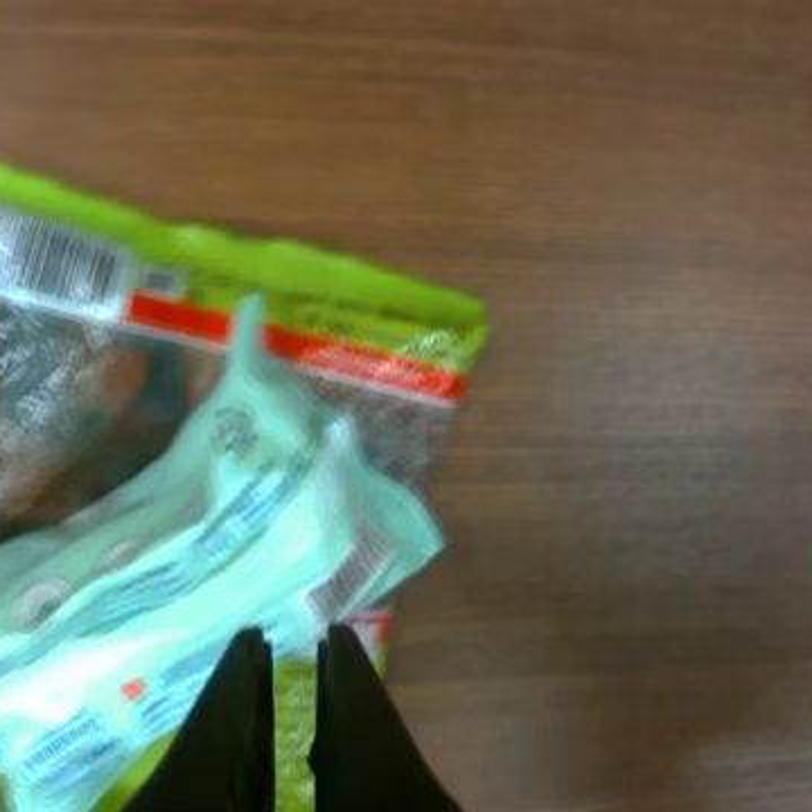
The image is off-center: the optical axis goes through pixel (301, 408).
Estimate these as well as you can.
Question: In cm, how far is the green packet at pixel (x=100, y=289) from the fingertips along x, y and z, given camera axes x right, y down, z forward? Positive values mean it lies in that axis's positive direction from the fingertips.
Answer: (-5.2, -6.5, 10.0)

